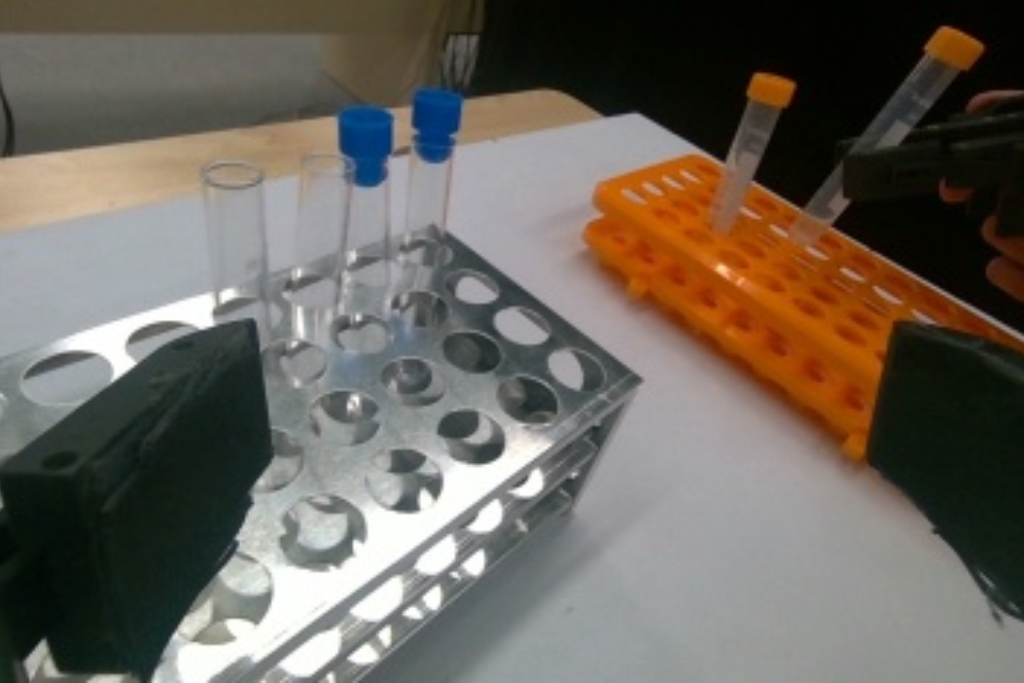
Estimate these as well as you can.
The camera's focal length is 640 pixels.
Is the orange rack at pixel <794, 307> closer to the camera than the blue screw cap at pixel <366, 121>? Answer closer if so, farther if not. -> farther
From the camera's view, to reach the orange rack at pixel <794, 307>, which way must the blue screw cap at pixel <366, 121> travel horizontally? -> right
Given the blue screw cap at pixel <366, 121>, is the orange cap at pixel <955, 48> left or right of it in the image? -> right
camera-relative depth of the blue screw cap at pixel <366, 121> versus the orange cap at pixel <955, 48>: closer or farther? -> closer
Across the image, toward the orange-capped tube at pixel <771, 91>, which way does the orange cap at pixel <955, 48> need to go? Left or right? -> left
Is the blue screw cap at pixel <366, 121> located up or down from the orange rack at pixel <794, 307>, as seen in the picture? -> up
